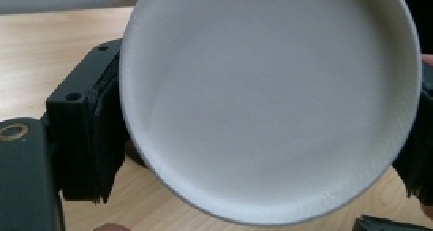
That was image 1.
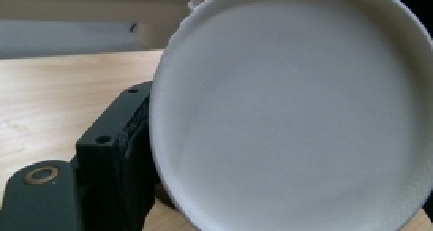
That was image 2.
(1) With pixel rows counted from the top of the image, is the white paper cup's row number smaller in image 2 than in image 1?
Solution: no
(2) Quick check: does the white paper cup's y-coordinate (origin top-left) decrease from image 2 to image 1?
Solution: yes
